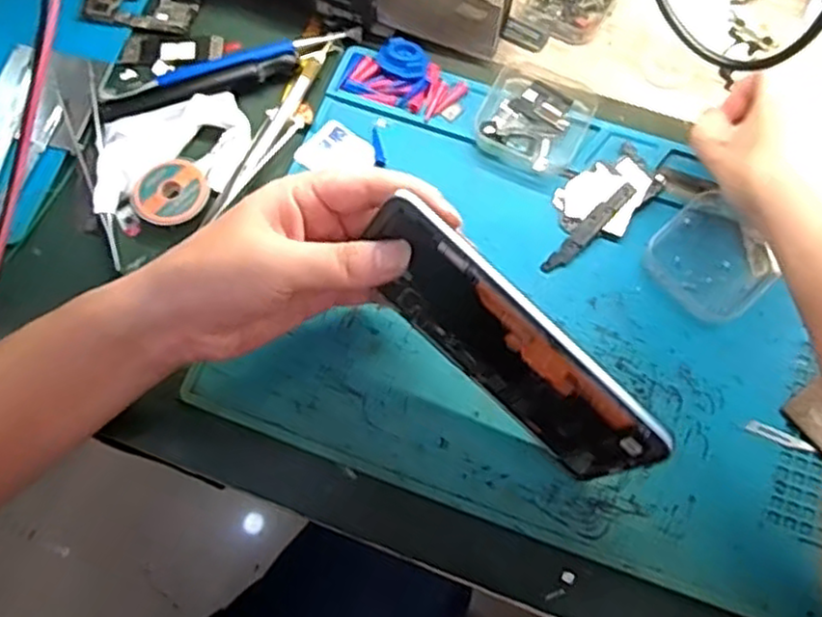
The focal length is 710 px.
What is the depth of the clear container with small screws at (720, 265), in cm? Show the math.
Opposite edges: (670, 219), (752, 305)
Physical size ≈ 6.8 cm
Apparent size = √((752 - 670)² + (305 - 219)²) = 119 px
Distance = focal length × physical size / apparent size = 710 × 6.8 / 119 = 40.6 cm
